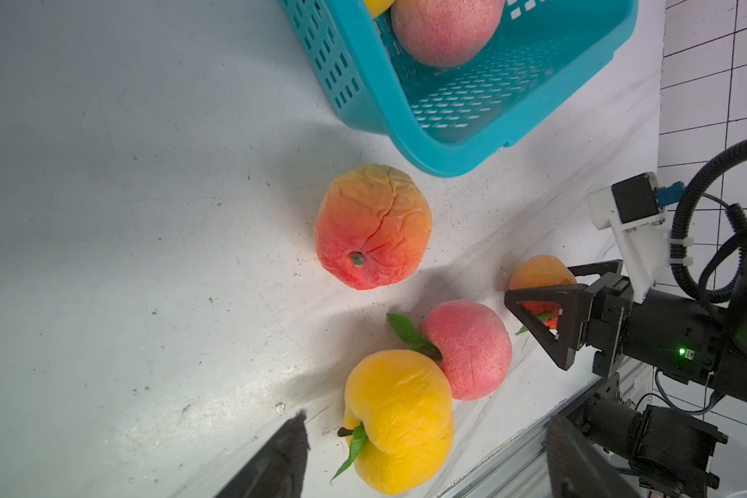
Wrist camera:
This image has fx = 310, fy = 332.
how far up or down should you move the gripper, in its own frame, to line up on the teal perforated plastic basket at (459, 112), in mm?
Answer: Up: 76 mm
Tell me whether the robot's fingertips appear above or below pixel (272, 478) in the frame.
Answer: Above
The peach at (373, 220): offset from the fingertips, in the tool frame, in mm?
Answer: Left: 22 mm, up: 30 mm, forward: 89 mm
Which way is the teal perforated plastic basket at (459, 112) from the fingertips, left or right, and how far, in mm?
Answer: Right: 24 mm
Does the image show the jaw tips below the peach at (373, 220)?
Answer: Yes
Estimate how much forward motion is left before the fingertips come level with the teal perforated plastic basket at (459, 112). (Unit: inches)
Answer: Approx. 5.1 in
